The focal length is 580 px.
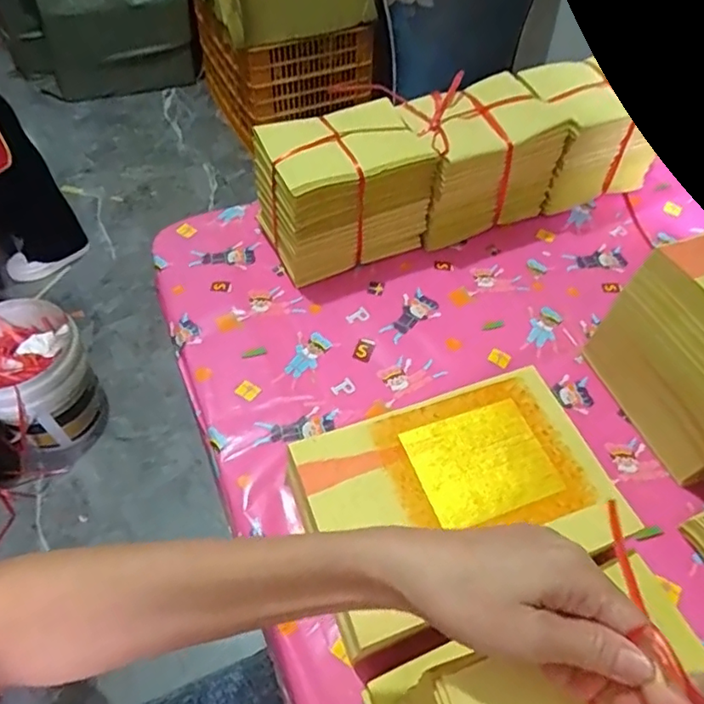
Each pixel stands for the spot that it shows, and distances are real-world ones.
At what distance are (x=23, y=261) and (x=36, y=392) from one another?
618 mm

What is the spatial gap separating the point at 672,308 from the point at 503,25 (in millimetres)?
1038

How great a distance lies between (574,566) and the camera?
26.0 cm

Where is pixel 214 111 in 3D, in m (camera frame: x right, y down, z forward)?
(-0.501, -0.876, 2.098)

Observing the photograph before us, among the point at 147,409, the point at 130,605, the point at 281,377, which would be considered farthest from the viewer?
the point at 147,409

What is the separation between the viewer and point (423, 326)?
0.618m

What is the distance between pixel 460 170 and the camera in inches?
24.13

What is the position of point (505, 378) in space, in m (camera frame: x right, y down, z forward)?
(0.137, 0.024, 0.512)

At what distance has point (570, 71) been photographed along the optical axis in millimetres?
673

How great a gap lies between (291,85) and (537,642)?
183.6cm

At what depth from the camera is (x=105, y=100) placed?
2.085 m

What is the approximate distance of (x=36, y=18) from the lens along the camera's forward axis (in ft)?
6.257

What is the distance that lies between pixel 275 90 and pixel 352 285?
137.4cm

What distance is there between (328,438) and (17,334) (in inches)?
42.56

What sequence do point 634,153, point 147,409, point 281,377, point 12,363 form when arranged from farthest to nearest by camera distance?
point 147,409 > point 12,363 > point 634,153 > point 281,377

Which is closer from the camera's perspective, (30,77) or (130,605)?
(130,605)

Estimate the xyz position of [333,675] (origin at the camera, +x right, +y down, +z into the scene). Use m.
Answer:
(-0.014, 0.239, 0.425)

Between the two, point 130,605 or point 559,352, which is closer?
point 130,605

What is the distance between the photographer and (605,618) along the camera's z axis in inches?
10.31

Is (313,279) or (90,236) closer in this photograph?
(313,279)

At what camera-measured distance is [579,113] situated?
0.648m

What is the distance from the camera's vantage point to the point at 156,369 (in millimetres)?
1461

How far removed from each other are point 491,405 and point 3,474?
1.201 meters
